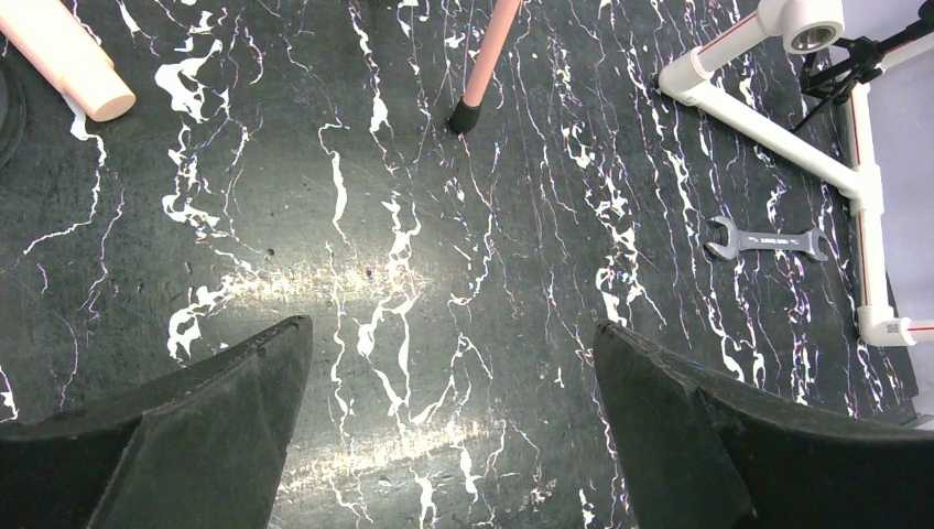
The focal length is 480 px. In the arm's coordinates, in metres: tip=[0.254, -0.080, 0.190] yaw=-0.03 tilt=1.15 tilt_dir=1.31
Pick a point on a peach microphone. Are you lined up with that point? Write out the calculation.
Peach microphone: pixel (67, 61)
Spot straight below the gripper: (326, 350)
Gap right in the image ≈ -0.147 m
Gap up in the image ≈ 0.143 m
Image right, in the arm's axes = (cos(yaw), sin(yaw)) = (cos(-0.03), sin(-0.03)) = (1.000, -0.030)
Image up, in the arm's axes = (-sin(yaw), cos(yaw)) = (0.030, 1.000)
Move = gap right * image right + gap up * image up = -0.147 * (1.000, -0.030) + 0.143 * (0.030, 1.000) = (-0.143, 0.147) m
Target = tip + move = (0.254, -0.080) + (-0.143, 0.147) = (0.111, 0.067) m
Length of the move = sqrt((-0.143)^2 + 0.147^2) = 0.205 m
Lined up (within 0.02 m)? 0.205 >= 0.02, so no
